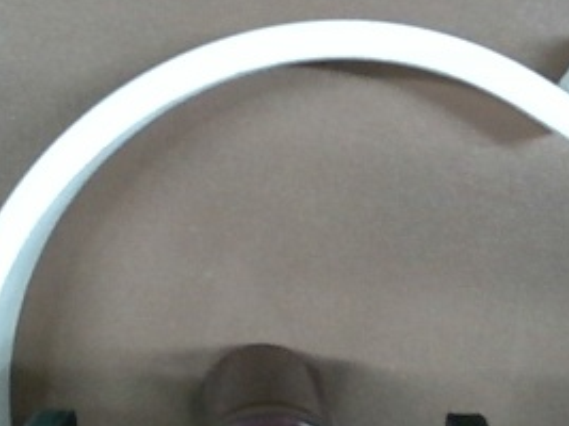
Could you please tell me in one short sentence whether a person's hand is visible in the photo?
No, there is no hand in view.
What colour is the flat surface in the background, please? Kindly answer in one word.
Brown
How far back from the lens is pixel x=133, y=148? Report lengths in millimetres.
182 millimetres
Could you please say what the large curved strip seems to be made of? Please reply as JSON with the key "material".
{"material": "plastic"}
